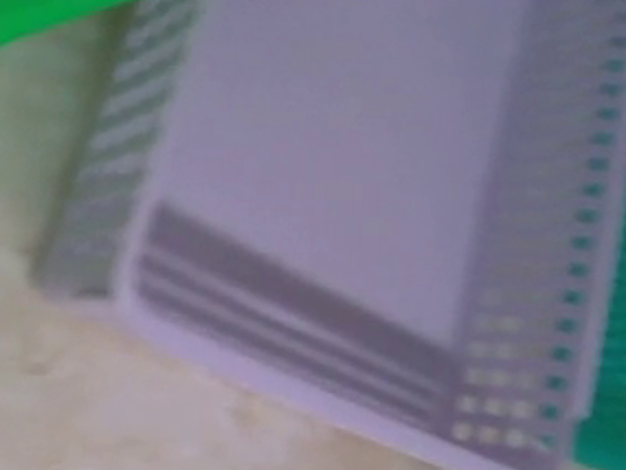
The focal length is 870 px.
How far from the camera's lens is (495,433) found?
429mm

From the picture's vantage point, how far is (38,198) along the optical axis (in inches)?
12.57

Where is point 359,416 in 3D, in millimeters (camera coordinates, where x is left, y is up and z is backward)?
(-16, -65, -309)

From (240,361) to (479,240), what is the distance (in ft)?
0.800

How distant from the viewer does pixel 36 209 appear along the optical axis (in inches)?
12.53

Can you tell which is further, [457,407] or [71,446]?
[457,407]

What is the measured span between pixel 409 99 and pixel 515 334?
0.133m

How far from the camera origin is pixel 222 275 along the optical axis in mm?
372

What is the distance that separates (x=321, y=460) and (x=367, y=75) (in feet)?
0.627

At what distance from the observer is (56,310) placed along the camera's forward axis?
1.051 ft

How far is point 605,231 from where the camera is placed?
439mm

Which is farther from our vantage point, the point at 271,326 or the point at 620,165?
the point at 620,165

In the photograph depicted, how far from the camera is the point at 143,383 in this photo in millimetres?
344

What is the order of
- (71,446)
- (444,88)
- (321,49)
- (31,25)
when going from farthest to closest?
(444,88) → (321,49) → (71,446) → (31,25)

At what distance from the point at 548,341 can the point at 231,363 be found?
21.4 centimetres

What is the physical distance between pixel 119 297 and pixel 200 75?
0.151 meters

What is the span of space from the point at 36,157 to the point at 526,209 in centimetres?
26.8

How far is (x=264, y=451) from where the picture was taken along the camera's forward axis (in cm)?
38.3

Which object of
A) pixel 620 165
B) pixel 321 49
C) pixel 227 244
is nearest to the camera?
pixel 227 244

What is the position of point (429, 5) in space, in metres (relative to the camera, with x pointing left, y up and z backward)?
(-0.062, 0.123, -0.480)

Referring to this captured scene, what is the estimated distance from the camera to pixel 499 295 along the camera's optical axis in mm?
464

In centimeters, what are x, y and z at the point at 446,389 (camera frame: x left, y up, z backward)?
(-7.0, -8.2, -45.9)

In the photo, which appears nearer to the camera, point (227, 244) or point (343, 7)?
point (227, 244)
